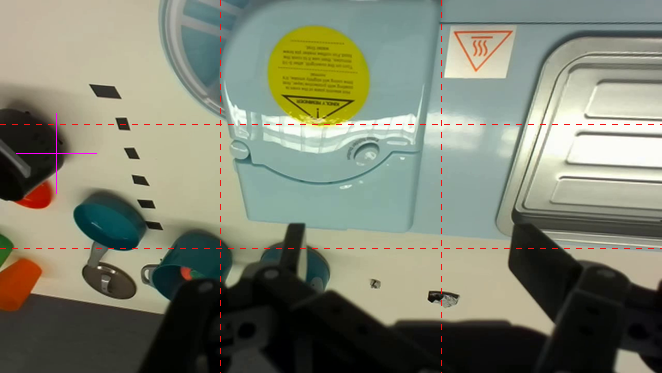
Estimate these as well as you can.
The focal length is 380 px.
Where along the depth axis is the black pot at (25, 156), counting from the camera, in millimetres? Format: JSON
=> {"estimate_mm": 511}
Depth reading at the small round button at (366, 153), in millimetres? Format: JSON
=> {"estimate_mm": 262}
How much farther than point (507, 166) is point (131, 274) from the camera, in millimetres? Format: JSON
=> {"estimate_mm": 499}
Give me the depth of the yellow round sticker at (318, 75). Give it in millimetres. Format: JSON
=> {"estimate_mm": 235}
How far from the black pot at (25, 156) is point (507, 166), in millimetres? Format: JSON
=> {"estimate_mm": 590}
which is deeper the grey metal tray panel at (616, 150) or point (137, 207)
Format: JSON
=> {"estimate": "point (137, 207)"}
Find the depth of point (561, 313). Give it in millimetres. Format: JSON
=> {"estimate_mm": 91}
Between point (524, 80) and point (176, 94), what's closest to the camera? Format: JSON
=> {"estimate": "point (524, 80)"}
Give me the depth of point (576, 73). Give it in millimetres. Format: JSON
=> {"estimate_mm": 219}
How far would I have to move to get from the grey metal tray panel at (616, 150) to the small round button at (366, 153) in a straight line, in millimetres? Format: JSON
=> {"estimate_mm": 162}
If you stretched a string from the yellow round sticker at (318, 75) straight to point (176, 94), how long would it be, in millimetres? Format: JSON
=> {"estimate_mm": 327}
